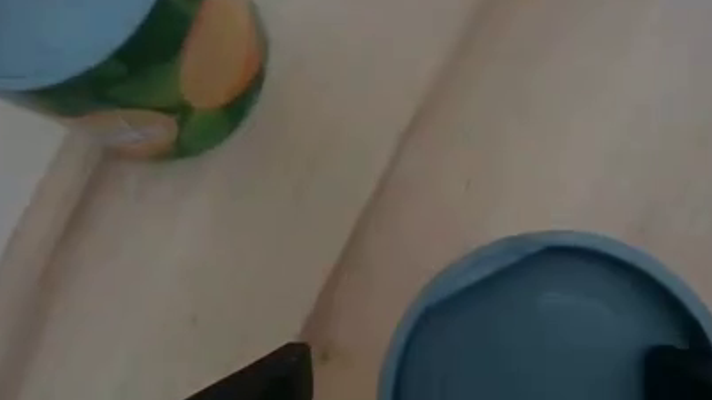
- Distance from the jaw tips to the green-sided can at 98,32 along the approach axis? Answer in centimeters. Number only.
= 2.8
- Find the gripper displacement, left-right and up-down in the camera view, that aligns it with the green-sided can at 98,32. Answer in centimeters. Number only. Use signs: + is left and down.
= 7.8, -6.3
